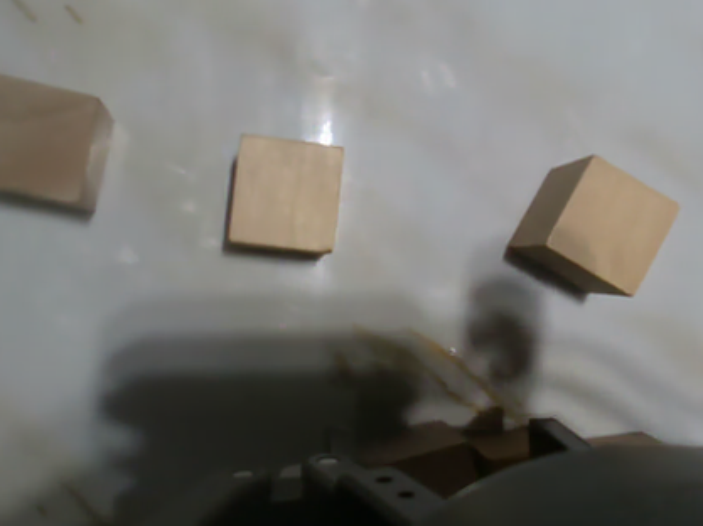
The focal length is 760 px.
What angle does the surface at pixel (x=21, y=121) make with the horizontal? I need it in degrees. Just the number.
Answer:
1
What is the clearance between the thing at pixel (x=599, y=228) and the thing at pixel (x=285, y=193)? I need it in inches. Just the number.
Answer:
2.3
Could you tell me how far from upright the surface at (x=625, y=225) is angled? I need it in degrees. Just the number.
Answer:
89
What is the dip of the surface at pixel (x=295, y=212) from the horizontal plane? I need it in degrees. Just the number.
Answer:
3
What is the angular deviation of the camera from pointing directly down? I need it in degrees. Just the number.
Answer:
9
